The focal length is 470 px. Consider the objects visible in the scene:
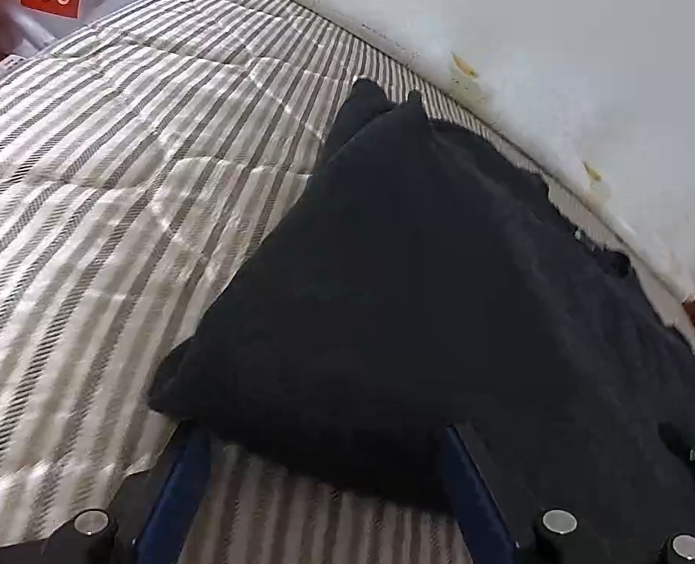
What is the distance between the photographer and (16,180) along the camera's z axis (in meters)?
0.133

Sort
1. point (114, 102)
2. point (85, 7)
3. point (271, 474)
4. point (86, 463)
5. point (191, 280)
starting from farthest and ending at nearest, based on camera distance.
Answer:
point (85, 7)
point (114, 102)
point (191, 280)
point (271, 474)
point (86, 463)

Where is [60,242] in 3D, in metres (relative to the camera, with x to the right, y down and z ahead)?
(-0.094, -0.014, 0.131)

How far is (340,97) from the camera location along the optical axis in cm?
31.3

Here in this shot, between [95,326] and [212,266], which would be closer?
[95,326]

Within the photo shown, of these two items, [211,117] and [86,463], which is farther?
[211,117]

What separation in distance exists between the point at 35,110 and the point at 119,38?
9.6 cm

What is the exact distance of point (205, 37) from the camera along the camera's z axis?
0.898 ft

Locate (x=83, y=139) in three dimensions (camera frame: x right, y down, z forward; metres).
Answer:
(-0.109, -0.060, 0.163)

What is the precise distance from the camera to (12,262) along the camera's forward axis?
11.7cm

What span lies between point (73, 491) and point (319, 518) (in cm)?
6.9

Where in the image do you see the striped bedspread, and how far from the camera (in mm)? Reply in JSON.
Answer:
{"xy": [29, 255], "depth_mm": 122}

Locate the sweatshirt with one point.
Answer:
[432, 286]

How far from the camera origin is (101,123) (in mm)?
175

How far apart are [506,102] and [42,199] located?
1.740ft

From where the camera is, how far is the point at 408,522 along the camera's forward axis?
0.439 ft

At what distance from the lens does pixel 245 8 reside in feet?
1.139

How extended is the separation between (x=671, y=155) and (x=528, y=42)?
0.927ft

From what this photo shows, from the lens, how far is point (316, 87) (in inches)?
11.89
